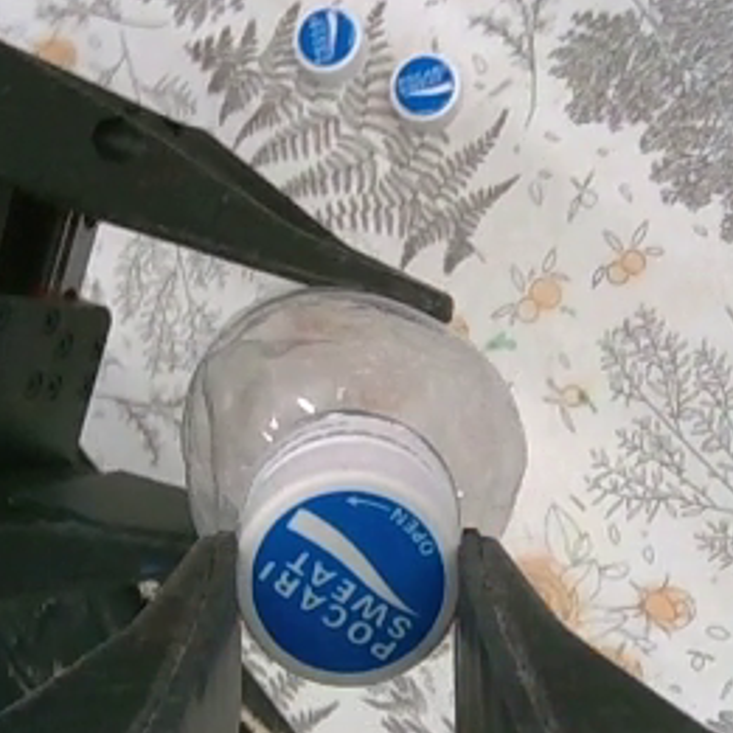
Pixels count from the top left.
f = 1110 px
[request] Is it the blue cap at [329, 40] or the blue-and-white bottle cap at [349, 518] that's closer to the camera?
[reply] The blue-and-white bottle cap
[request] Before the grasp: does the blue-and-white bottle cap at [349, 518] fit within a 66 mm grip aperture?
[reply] Yes
